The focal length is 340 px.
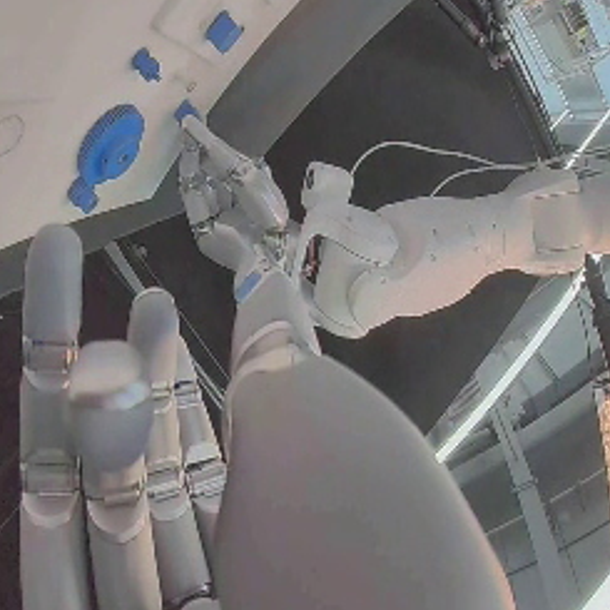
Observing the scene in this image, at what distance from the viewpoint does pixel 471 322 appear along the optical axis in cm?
135.9

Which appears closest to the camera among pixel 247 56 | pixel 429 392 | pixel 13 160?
pixel 13 160

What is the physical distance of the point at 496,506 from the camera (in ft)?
7.565

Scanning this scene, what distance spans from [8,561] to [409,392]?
4.580ft

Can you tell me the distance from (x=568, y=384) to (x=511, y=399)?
0.558m

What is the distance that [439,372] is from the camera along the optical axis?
1.358 meters

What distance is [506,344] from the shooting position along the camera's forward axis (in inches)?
129.03

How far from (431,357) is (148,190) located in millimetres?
1221

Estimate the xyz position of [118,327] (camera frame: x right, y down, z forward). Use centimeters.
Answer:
(-50.3, 3.3, 82.2)

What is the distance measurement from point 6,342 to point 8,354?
0.026m

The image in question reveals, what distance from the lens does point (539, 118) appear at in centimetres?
66.4

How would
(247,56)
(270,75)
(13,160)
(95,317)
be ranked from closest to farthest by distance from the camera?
(13,160)
(247,56)
(270,75)
(95,317)

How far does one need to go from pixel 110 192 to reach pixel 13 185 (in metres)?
0.144

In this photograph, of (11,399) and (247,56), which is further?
(11,399)

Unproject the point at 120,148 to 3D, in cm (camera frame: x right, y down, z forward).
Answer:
(-14.2, -10.7, 23.7)

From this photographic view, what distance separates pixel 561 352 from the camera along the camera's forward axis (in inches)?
98.82

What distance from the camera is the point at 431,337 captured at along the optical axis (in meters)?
1.323

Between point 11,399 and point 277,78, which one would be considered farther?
point 11,399

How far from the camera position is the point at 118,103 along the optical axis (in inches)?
8.79

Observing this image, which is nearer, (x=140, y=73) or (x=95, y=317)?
(x=140, y=73)

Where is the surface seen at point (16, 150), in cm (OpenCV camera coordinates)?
(-17.3, -8.7, 15.6)

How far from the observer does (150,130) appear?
29.8 cm

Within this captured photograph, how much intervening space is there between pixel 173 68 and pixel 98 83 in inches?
3.10
